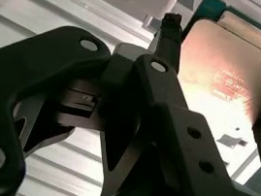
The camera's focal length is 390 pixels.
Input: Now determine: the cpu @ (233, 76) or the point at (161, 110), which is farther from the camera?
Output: the cpu @ (233, 76)
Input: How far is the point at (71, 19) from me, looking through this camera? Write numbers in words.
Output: sixteen inches
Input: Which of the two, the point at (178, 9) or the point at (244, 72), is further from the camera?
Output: the point at (178, 9)
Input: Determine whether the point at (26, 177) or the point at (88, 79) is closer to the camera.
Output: the point at (88, 79)
